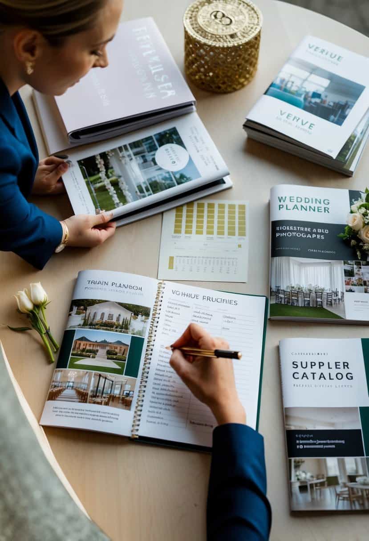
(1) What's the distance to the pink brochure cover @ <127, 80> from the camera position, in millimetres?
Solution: 1280 mm
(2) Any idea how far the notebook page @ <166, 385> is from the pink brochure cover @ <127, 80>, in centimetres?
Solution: 51.9 cm
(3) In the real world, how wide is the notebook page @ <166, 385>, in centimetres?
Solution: 14.9 cm
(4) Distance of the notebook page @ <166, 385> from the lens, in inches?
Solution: 41.3 in
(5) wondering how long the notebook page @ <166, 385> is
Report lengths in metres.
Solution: 0.211 m
